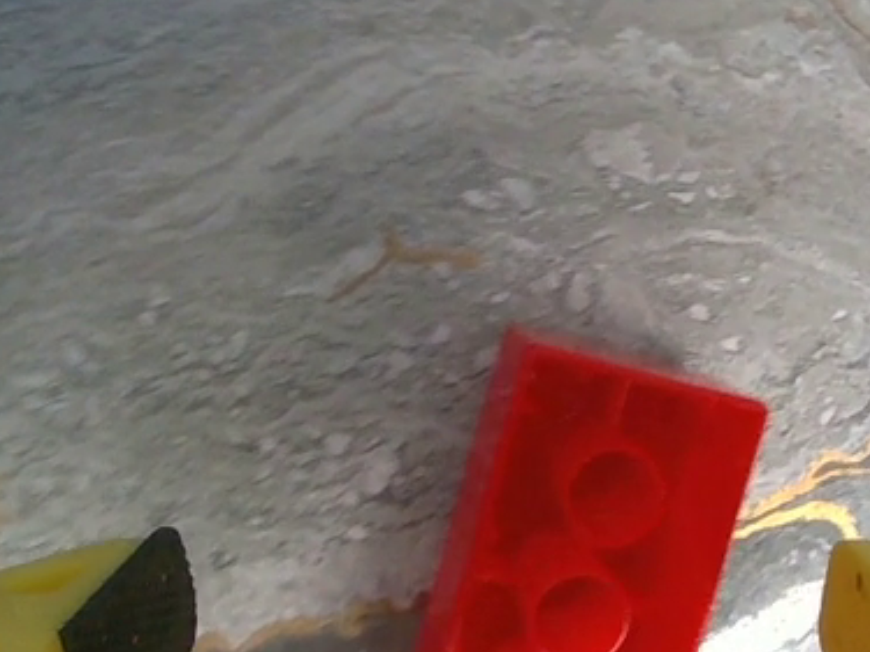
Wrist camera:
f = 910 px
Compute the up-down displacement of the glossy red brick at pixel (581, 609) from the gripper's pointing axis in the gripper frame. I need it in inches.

0.7 in down

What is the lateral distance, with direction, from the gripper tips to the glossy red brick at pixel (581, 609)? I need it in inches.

0.4 in to the right

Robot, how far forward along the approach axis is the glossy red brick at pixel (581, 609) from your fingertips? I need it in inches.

0.5 in

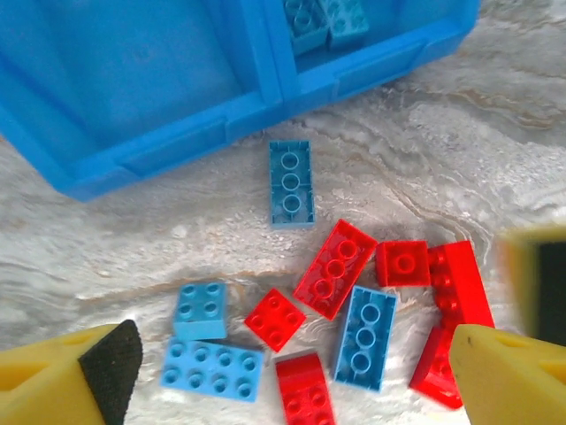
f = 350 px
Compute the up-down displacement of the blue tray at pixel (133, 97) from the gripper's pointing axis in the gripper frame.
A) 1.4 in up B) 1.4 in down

A

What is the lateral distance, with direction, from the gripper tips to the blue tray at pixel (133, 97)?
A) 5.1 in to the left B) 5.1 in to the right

A

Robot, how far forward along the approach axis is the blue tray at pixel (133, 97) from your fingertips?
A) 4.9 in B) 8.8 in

B

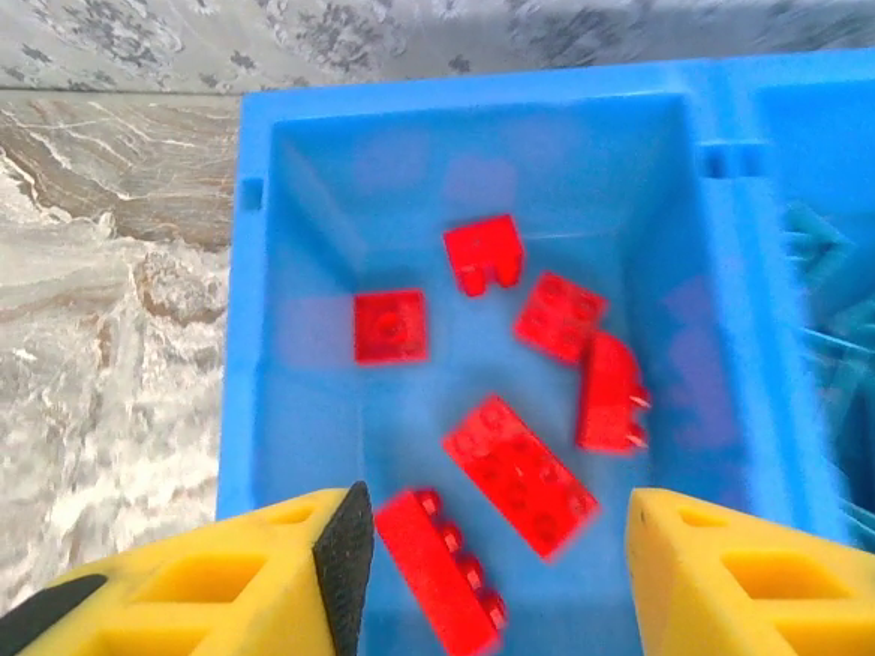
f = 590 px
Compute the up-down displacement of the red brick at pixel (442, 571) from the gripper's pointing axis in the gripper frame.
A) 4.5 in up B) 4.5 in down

B

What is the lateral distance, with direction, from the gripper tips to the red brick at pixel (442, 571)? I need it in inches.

0.7 in to the left

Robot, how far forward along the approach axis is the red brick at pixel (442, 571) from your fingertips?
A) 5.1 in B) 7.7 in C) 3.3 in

C

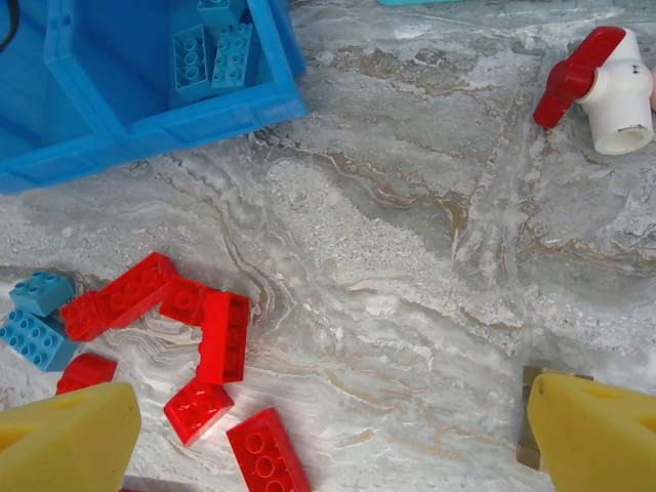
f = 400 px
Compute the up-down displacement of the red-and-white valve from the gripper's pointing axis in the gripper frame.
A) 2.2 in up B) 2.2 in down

A

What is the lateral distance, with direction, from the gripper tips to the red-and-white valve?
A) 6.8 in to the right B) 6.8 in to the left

A

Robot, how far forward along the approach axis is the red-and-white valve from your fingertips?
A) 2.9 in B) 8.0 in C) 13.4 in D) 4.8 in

B

